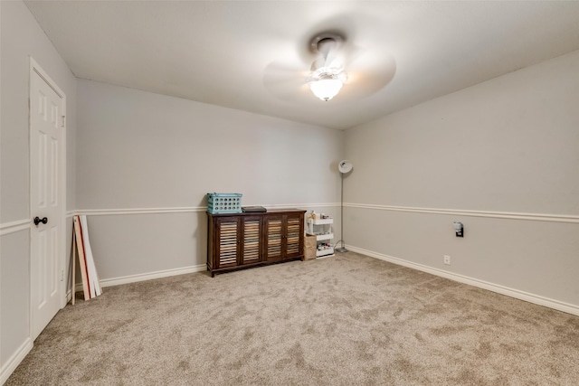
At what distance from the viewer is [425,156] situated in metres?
3.36

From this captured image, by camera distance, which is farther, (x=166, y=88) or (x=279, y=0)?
(x=166, y=88)

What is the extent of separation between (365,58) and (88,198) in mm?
3432

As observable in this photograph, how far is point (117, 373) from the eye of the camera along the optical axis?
1.44 meters

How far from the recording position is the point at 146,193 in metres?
3.01

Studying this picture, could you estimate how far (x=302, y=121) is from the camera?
14.0 ft

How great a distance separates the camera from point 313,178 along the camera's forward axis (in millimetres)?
4465

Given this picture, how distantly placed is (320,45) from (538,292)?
3.26 m

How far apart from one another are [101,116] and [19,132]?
54.9 inches

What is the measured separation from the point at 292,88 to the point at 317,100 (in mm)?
534

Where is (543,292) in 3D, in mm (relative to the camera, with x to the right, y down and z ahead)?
(2566, 1006, 2332)

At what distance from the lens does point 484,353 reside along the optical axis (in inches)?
65.1

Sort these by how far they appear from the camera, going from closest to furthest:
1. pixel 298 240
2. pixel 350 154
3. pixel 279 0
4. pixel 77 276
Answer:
1. pixel 279 0
2. pixel 77 276
3. pixel 298 240
4. pixel 350 154

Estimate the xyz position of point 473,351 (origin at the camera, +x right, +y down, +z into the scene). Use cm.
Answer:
(133, 115, 167)

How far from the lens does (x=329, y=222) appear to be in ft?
13.7

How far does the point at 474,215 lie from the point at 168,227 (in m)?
3.94

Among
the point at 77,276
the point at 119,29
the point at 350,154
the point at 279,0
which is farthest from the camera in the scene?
the point at 350,154

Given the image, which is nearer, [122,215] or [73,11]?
[73,11]

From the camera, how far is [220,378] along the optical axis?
141 centimetres

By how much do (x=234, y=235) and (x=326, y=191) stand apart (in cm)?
215

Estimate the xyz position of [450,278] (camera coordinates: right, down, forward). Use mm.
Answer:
(2126, 1132, 3037)

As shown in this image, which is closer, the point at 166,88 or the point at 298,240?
the point at 166,88

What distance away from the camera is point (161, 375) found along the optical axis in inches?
56.1
